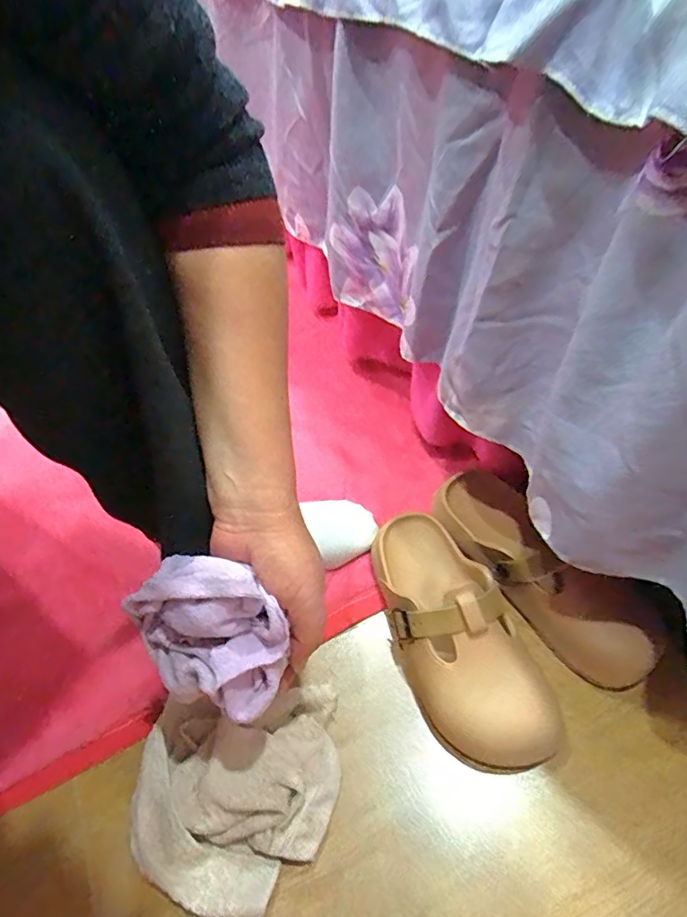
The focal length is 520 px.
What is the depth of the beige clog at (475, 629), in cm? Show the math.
Edges: (393, 518), (522, 771)
Real size: about 26.4 cm
Apparent size = sqrt((522 - 393)^2 + (771 - 518)^2) = 284 px
Distance = focal length * real size / apparent size = 520 * 26.4 / 284 = 48.3 cm
